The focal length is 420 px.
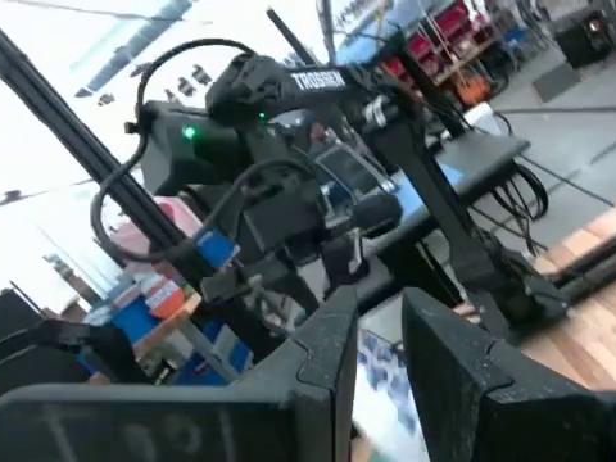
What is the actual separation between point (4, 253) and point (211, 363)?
234.5 cm

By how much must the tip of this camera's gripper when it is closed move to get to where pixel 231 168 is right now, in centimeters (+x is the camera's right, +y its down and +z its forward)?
(-8.2, -7.1, 24.4)

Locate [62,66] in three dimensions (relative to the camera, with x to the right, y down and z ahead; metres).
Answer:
(-2.094, -1.412, 3.726)

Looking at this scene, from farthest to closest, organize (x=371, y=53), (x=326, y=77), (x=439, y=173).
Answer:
(x=371, y=53) → (x=439, y=173) → (x=326, y=77)

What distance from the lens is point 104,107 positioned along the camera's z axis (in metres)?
3.99

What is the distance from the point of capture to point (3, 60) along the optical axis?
0.60 metres

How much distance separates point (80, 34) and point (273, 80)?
4.07 m

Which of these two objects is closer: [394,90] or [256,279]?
[256,279]

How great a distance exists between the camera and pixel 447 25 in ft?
18.63

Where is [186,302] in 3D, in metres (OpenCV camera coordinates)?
(-0.732, 0.436, 2.599)

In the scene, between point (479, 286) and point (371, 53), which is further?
point (371, 53)

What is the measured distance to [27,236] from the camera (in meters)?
3.77

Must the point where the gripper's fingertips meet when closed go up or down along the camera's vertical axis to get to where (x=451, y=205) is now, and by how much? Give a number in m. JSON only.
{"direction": "up", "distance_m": 0.056}

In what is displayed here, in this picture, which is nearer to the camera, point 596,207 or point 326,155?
point 596,207

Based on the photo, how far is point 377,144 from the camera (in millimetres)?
591

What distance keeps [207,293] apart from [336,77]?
30.2 centimetres

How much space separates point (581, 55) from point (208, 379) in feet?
18.37

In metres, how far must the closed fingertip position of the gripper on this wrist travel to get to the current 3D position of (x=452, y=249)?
0.55

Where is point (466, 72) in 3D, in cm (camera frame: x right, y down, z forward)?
(230.7, -230.0, 586.4)

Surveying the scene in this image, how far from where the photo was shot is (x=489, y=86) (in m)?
5.91

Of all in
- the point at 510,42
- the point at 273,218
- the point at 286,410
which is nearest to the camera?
the point at 286,410

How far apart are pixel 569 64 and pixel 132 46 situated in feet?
16.57

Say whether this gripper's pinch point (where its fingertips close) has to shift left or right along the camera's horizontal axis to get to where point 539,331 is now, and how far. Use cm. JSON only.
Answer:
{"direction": "right", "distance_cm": 34.6}

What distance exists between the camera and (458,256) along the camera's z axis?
615mm

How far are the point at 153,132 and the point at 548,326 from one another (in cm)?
61.5

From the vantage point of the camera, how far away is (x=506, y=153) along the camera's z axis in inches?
38.13

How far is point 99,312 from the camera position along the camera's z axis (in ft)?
8.69
